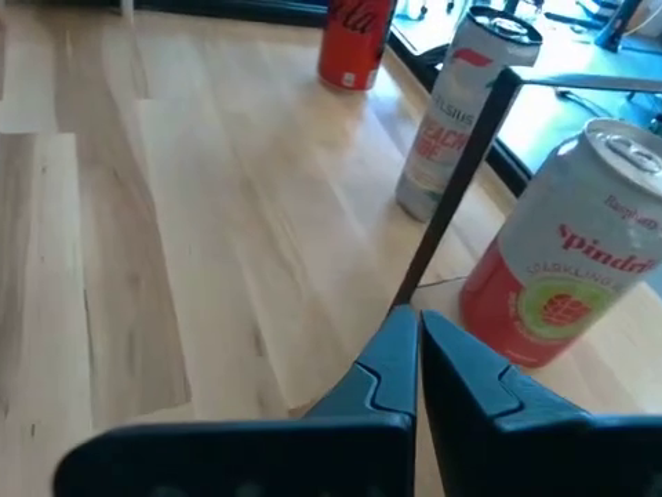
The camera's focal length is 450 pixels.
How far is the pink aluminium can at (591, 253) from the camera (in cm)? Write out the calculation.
Actual span ~ 5.9 cm
Endpoints: (519, 200), (634, 284)
Span in pixels = sqrt((634 - 519)**2 + (284 - 200)**2) = 142 px
Distance from the camera = focal length * actual span / span in pixels = 450 * 5.9 / 142 = 18.7 cm
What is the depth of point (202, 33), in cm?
48.0
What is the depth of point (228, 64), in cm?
45.6
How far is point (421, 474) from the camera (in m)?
0.238
